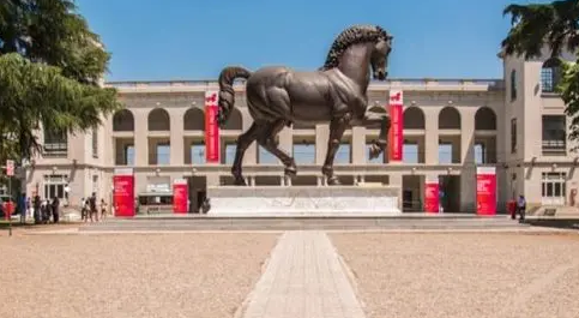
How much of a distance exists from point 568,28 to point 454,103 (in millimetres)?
35906

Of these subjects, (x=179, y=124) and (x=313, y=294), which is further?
(x=179, y=124)

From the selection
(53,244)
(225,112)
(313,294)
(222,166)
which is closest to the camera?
(313,294)

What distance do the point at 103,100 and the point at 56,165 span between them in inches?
1297

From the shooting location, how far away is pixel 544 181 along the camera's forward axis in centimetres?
5688

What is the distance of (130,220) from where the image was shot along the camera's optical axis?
894 inches

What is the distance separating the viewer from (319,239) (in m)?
16.8

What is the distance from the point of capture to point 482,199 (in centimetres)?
3145

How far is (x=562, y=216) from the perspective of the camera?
50.0 meters

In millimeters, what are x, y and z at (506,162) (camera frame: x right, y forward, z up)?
(17962, 61959, -301)

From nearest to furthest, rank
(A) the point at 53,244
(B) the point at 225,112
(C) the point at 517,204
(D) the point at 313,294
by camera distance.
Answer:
(D) the point at 313,294, (A) the point at 53,244, (B) the point at 225,112, (C) the point at 517,204

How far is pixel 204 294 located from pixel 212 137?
159 ft

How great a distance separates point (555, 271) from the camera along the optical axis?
11.4 meters

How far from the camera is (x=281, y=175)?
60.8m

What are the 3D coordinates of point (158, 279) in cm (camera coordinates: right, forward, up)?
(-181, 1055, -166)

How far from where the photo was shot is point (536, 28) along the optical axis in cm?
2670

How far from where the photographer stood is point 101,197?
62.1 metres

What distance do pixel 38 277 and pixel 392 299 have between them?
5.34m

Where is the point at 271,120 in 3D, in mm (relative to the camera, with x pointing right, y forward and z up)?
(-505, 21224, 1080)

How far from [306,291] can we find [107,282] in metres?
2.96

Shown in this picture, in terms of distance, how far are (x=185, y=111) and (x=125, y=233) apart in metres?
42.8

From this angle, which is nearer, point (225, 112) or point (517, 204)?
point (225, 112)

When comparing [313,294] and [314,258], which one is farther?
[314,258]
